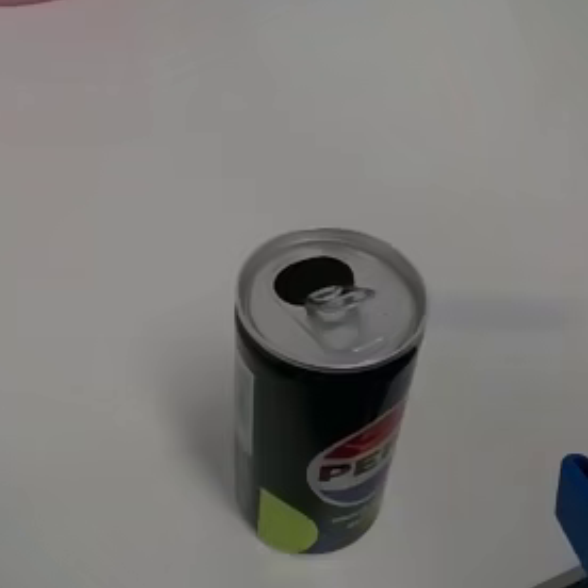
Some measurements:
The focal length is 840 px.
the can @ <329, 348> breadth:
0.048 m
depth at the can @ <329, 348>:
0.216 m
